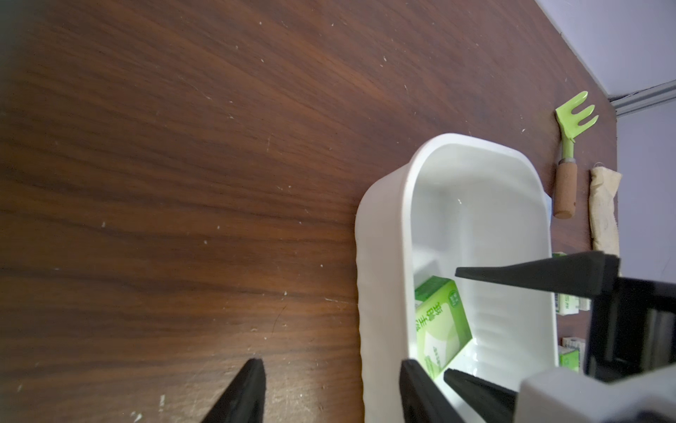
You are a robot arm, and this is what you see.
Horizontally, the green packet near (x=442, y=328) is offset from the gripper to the right.
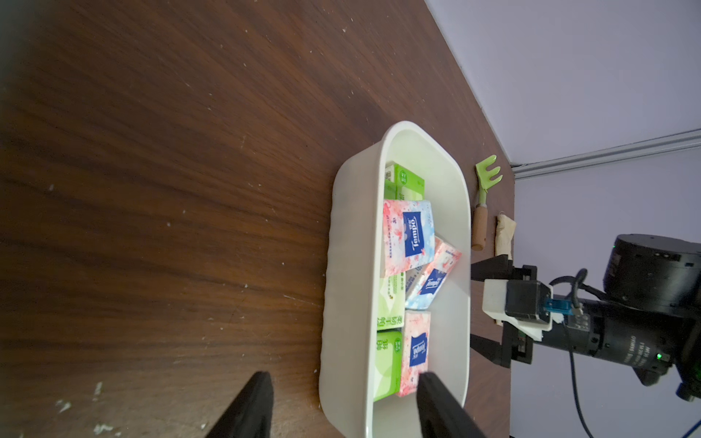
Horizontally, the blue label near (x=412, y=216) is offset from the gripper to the right.
